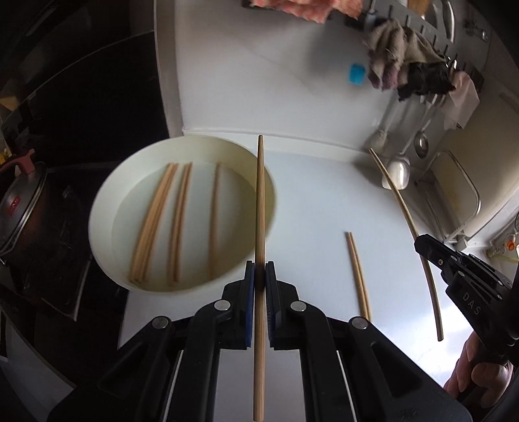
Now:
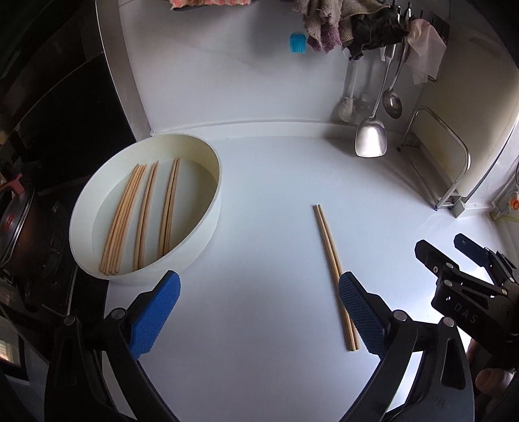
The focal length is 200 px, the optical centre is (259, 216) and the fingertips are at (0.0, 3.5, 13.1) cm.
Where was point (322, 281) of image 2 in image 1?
[351, 306]
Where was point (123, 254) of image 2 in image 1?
[153, 261]
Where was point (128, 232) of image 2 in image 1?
[159, 237]
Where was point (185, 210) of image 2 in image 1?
[230, 222]
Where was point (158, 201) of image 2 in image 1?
[200, 208]
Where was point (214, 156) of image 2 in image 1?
[262, 170]
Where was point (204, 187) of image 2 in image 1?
[245, 200]
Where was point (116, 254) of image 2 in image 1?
[145, 259]
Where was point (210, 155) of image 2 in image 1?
[256, 167]
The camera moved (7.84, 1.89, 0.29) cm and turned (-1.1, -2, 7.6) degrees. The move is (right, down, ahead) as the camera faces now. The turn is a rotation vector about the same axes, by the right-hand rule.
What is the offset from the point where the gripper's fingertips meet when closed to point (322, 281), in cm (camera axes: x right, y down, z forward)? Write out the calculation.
Same point in image 1: (351, 306)
Lens distortion: too large to triangulate
Depth by eye ≈ 25.6 cm
Right of the camera ≈ 8.8 cm
Down from the camera ≈ 9.0 cm
From the fingertips = (right, down, depth) - fingertips = (8.8, 9.0, 25.6) - (0.0, 3.5, 13.1) = (8.8, 5.5, 12.5) cm
Between the fingers? no
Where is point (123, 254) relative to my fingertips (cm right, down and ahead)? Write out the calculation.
Same point in image 1: (153, 261)
Lens distortion: too large to triangulate
Depth by eye ≈ 25.1 cm
Right of the camera ≈ -20.9 cm
Down from the camera ≈ 5.8 cm
From the fingertips = (right, down, depth) - fingertips = (-20.9, 5.8, 25.1) - (0.0, 3.5, 13.1) = (-20.9, 2.3, 12.0) cm
Between the fingers? no
